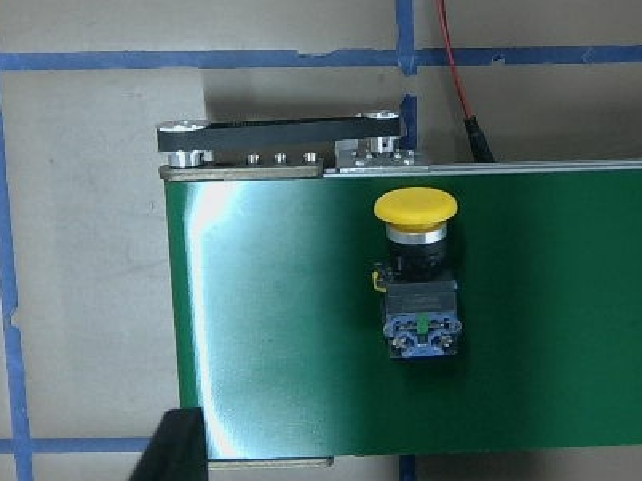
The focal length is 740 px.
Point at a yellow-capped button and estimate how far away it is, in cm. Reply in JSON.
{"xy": [412, 208], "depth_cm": 35.4}
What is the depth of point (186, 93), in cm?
43.0
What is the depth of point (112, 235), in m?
0.44
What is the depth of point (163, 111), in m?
0.43
